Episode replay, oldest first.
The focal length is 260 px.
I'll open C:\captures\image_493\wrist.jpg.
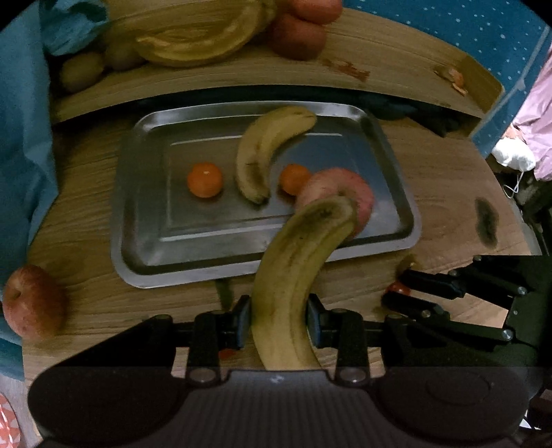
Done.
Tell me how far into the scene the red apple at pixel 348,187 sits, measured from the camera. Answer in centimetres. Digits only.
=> 19.5
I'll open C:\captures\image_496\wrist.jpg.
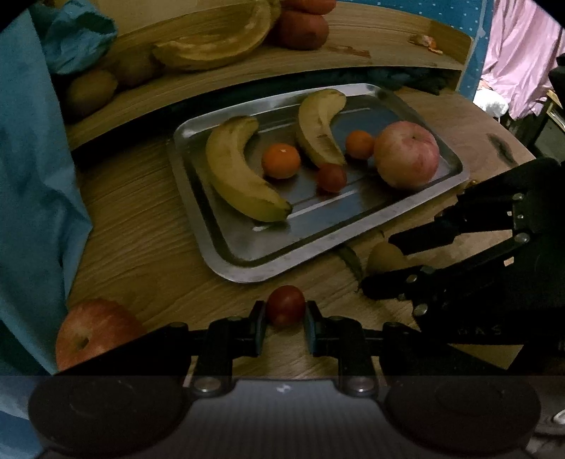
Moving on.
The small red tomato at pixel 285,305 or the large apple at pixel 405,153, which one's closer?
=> small red tomato
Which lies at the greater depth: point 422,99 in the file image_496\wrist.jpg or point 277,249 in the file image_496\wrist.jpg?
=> point 422,99 in the file image_496\wrist.jpg
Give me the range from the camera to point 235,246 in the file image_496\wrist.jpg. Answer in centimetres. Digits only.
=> 19.3
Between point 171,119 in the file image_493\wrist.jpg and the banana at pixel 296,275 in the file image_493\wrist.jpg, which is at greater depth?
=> point 171,119 in the file image_493\wrist.jpg
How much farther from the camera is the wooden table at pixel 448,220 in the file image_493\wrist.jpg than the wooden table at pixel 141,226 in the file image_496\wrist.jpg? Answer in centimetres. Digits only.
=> 6.1
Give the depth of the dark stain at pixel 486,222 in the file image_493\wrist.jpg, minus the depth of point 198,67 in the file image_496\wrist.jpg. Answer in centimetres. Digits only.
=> 5.4
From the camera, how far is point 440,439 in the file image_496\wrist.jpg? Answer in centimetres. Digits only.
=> 3.4
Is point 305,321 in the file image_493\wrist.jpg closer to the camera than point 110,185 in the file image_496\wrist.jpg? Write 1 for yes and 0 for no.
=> 1
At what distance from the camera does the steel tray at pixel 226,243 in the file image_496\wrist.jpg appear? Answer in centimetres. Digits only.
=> 19.4
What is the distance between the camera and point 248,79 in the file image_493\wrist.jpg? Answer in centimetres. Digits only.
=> 23.3
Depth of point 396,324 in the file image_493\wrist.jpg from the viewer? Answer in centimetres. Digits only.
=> 8.8
